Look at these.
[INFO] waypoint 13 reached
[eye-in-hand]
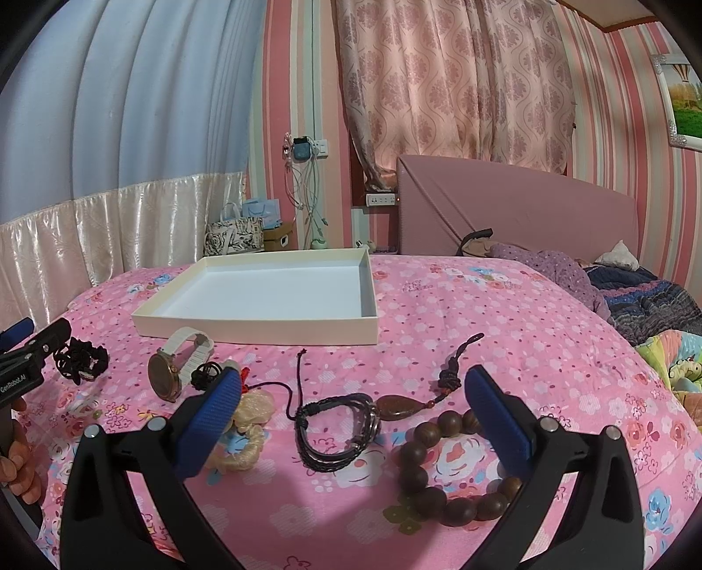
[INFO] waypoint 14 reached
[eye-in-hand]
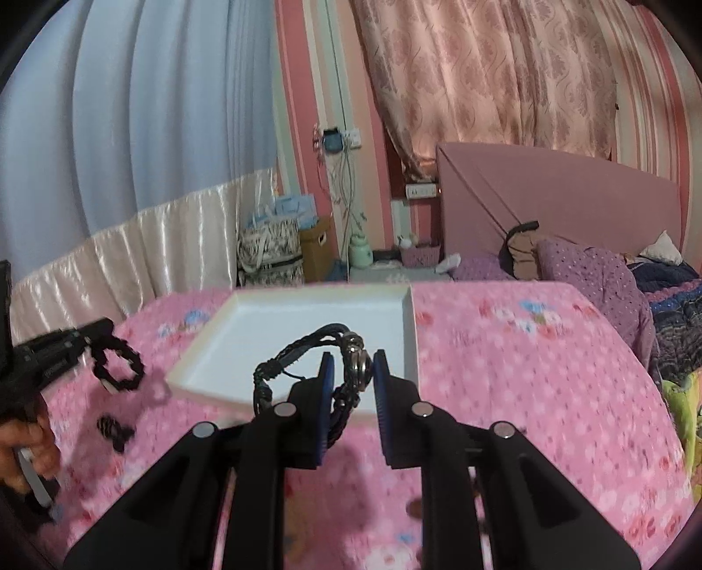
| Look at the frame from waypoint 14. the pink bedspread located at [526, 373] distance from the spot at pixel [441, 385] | 0.110 m |
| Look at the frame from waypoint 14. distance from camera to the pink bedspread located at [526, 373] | 0.265 m |
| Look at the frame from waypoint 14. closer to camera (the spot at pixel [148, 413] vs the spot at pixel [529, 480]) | the spot at pixel [529, 480] |
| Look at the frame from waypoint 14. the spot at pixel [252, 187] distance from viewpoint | 1.088 m |
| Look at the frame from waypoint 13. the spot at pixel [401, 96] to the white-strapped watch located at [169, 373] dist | 1.386 m |
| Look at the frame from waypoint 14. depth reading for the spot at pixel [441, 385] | 0.289 m |
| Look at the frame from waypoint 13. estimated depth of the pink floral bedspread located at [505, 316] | 0.305 m |
